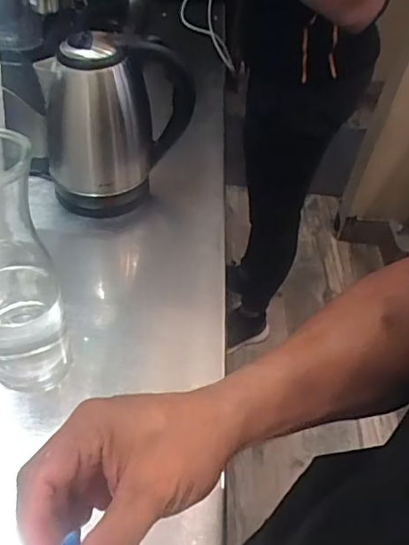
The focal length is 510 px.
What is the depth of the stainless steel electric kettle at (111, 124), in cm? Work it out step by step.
Edge pixels: (118, 33), (118, 215)
Physical size ≈ 27.6 cm
Size in pixels = 215 − 33 = 182 px
Depth = focal length × physical size ÷ size in pixels = 510 × 27.6 ÷ 182 = 77.3 cm
